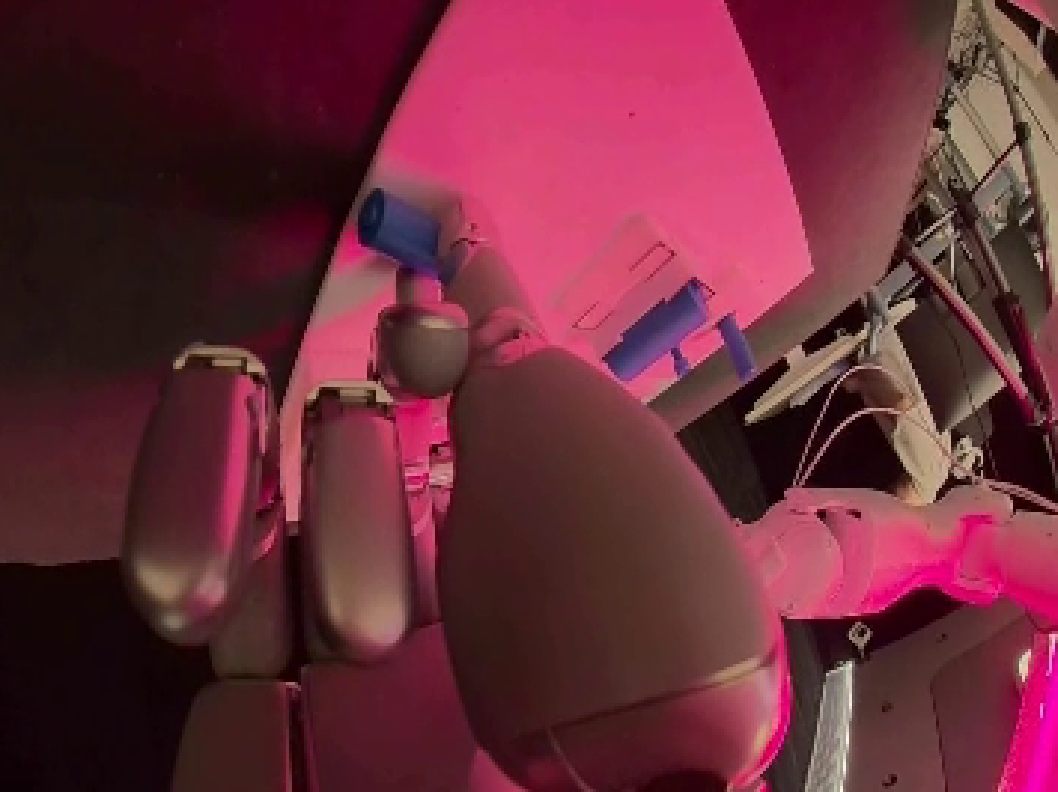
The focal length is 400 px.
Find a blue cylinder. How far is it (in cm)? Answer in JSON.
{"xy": [388, 224], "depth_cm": 10.3}
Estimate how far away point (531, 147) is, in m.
0.11
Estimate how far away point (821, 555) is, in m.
0.30
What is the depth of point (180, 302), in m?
0.11
